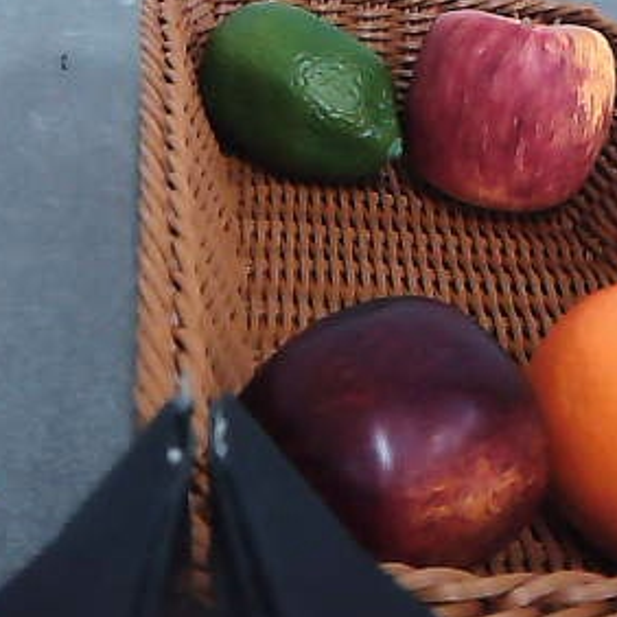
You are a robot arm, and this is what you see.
I'd like the distance from the camera to the apple at pixel (x=510, y=101). Answer in meters. No need to be exact.
0.33 metres.
How far should the jaws open to grab the apple at pixel (x=510, y=101) (meters)? No need to be exact.
0.07 metres.
What's the distance to the basket at pixel (x=248, y=250) from the camera position (meters)? No need to be exact.
0.33 metres.
Report the point-to-point distance between the apple at pixel (x=510, y=101) and the basket at pixel (x=248, y=250). Answer in meters. No need to be exact.
0.10 metres.
